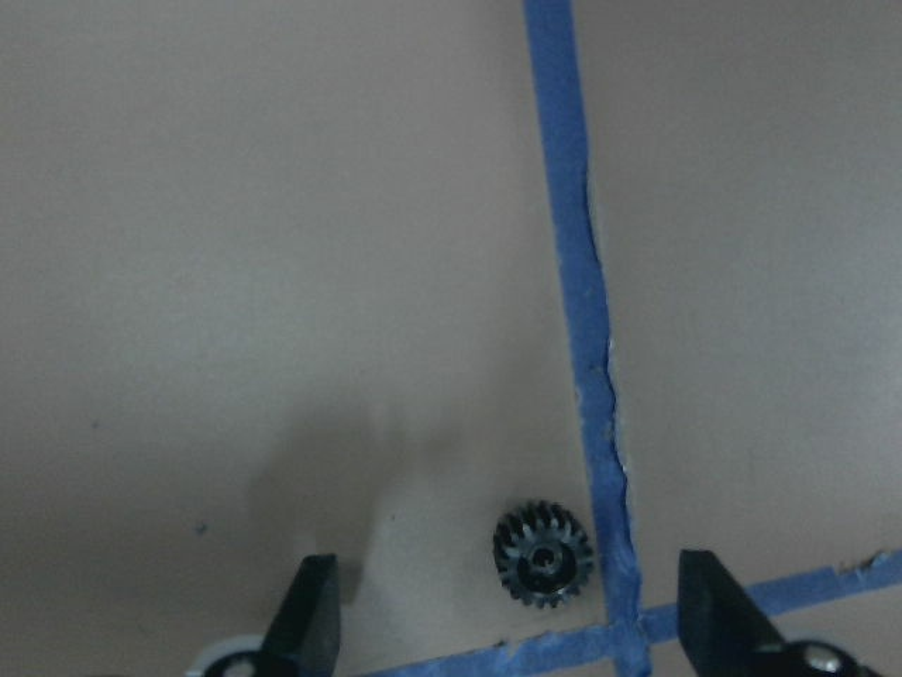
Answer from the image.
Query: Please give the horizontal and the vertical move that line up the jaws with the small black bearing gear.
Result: right 0.8 cm; up 0.9 cm
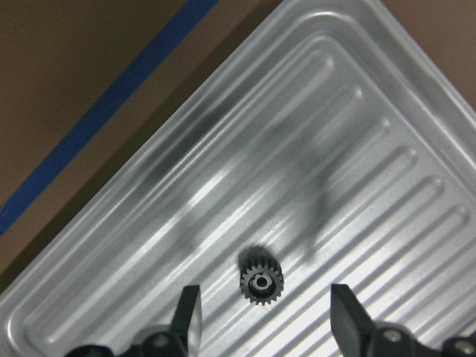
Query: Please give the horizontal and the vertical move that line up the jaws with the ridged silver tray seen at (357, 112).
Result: right 4.4 cm; up 8.8 cm
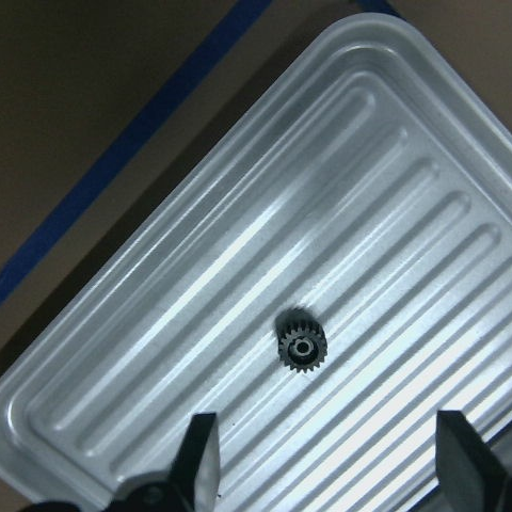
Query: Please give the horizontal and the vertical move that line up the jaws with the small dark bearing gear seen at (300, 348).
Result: left 0.7 cm; up 0.9 cm
